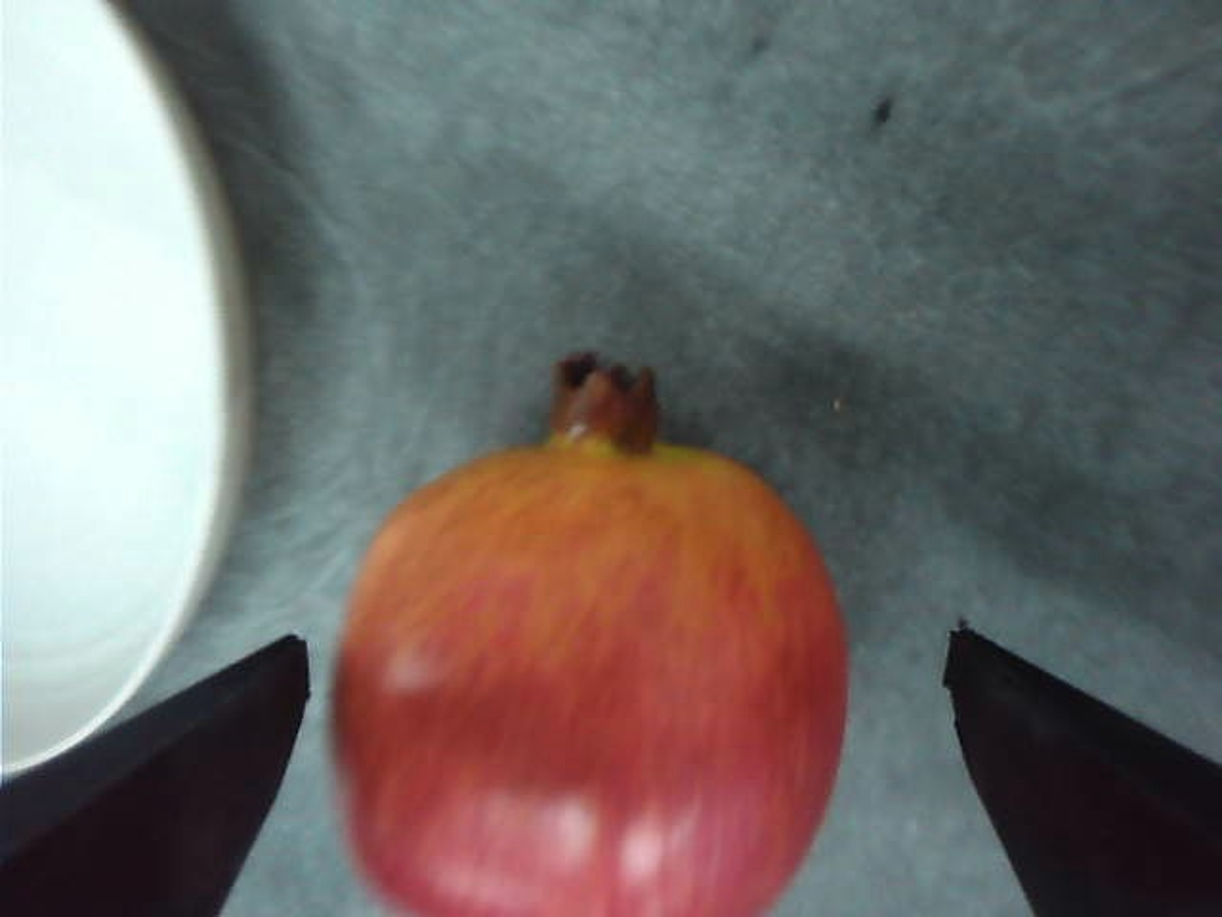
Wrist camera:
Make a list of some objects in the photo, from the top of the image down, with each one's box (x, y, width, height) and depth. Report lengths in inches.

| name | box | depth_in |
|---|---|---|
| white bowl | [0, 0, 250, 774] | 7.6 |
| red pomegranate | [334, 355, 514, 562] | 3.9 |

